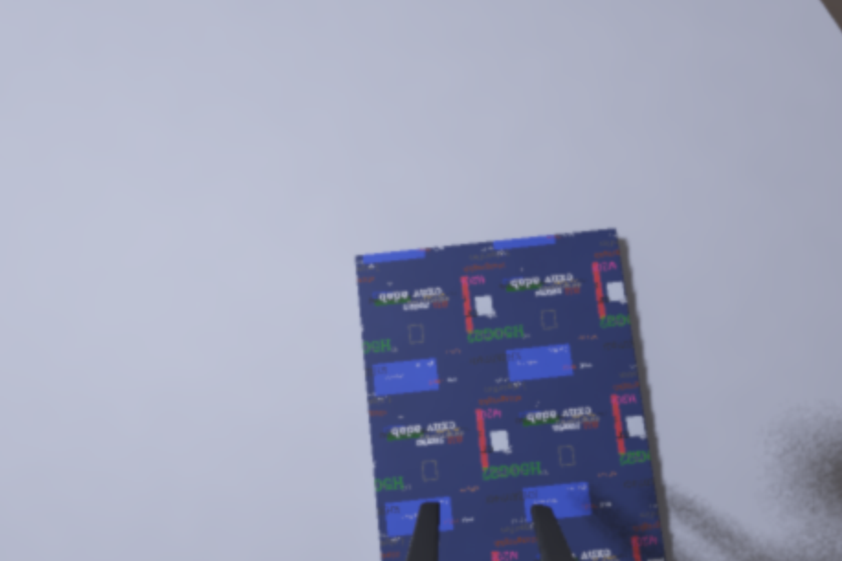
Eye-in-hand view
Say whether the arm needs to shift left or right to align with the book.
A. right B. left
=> A
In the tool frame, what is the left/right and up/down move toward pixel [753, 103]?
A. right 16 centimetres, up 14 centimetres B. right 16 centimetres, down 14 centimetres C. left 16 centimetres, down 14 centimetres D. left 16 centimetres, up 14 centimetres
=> A
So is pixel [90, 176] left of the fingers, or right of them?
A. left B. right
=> A
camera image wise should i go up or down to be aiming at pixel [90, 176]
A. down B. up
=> B
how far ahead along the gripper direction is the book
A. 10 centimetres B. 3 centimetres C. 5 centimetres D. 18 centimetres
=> A
